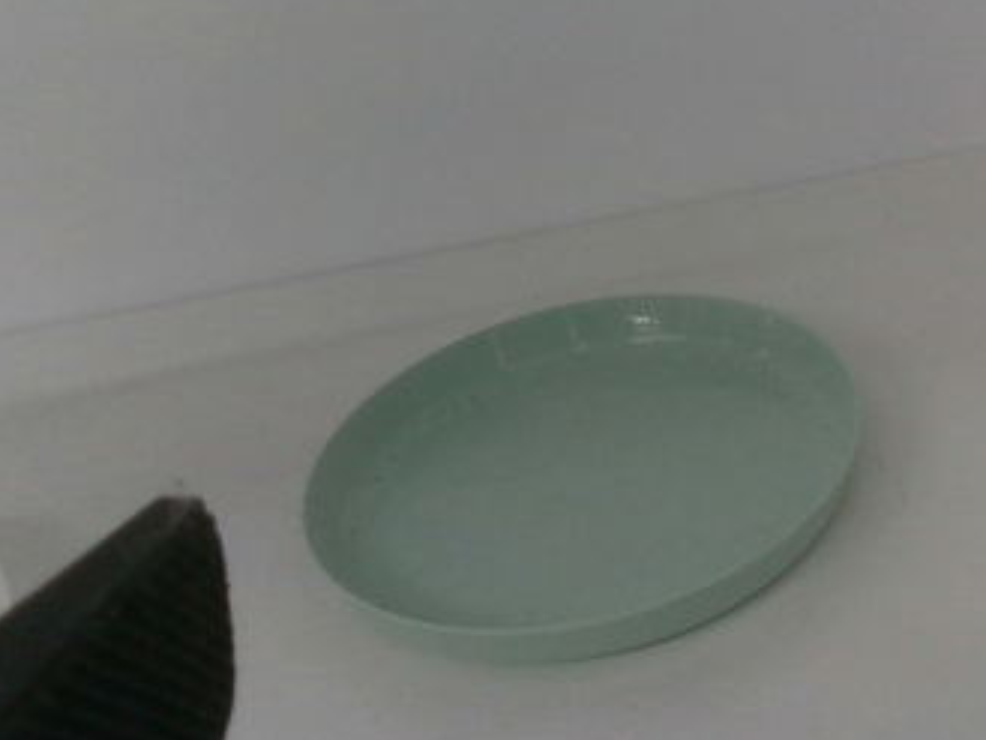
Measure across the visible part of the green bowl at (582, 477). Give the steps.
Actual size ≈ 18.1 cm
Edge pixels: (313, 548), (860, 412)
Size in the image = sqrt((860 - 313)^2 + (548 - 412)^2) = 564 px
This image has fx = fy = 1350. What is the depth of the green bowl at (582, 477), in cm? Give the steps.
Distance = focal length * actual size / size in the image = 1350 * 18.1 / 564 = 43.3 cm
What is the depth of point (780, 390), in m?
0.471
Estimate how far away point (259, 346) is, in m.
0.607
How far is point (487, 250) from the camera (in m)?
0.648
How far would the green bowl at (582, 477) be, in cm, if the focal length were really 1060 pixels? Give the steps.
Distance = focal length * actual size / size in the image = 1060 * 18.1 / 564 = 34.0 cm
